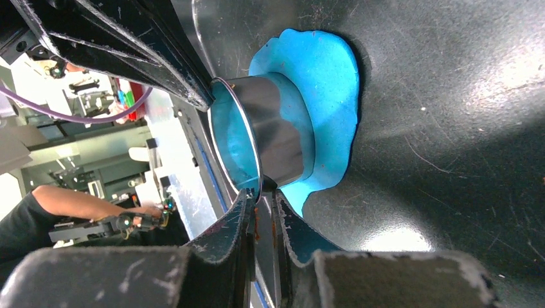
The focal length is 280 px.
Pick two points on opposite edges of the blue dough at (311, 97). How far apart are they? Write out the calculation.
Actual size: about 7.8 cm
Endpoints: (292, 29), (335, 184)
Size in the image = sqrt((335 - 292)^2 + (184 - 29)^2) = 161 px
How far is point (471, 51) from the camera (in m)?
0.073
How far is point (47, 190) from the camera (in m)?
0.911
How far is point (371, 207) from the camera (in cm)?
12.4
